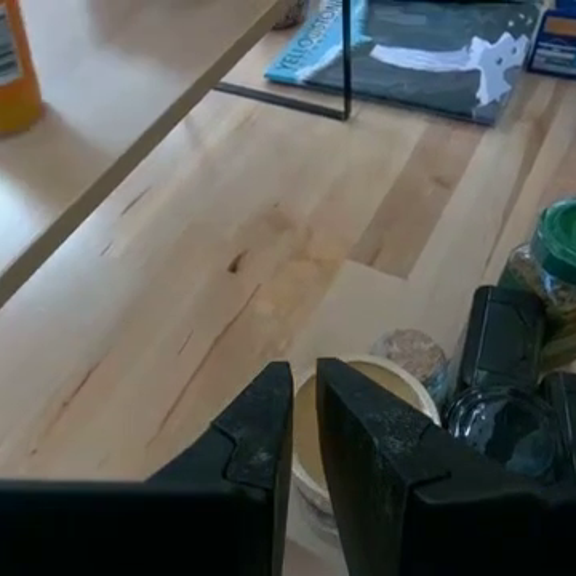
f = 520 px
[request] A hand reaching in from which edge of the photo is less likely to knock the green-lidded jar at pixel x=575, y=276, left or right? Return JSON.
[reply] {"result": "left"}
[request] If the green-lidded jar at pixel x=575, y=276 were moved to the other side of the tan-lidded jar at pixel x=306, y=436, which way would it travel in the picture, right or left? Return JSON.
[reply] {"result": "left"}
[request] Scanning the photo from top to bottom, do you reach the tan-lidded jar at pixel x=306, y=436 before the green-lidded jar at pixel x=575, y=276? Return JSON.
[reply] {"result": "no"}
